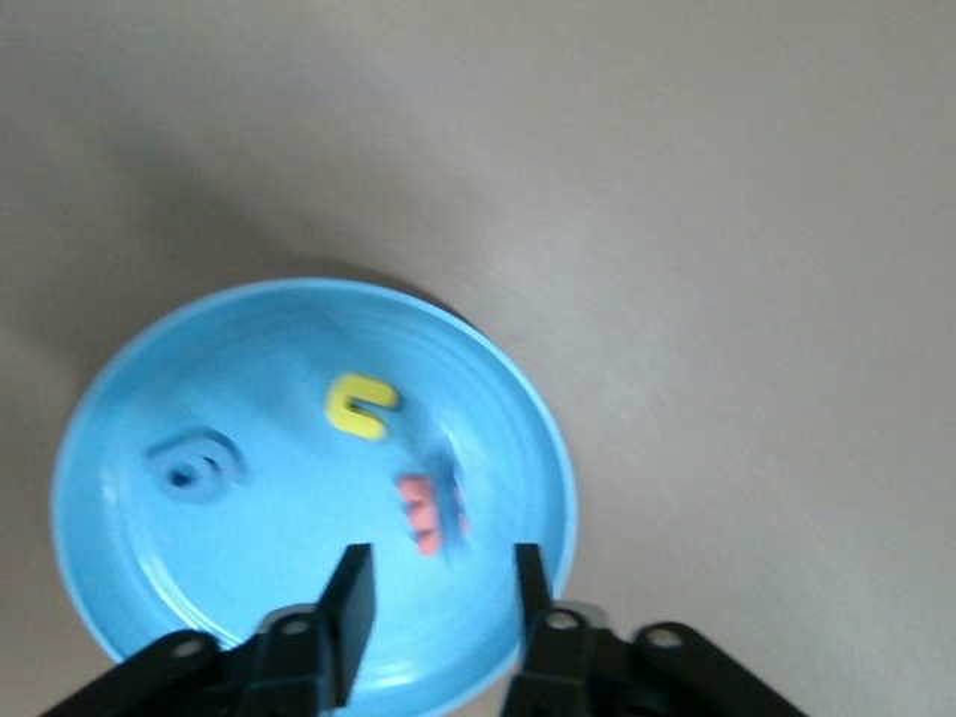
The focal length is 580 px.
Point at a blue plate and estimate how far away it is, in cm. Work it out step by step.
Location: (214, 496)
Endpoints: (67, 428), (570, 551)
Size in pixels = √((570 − 67)² + (551 − 428)²) = 518 px
Real size ≈ 19.5 cm
Distance from the camera = focal length × real size ÷ size in pixels = 580 × 19.5 ÷ 518 = 21.8 cm
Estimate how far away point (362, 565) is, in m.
0.147
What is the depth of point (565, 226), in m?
0.234
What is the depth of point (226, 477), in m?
0.233
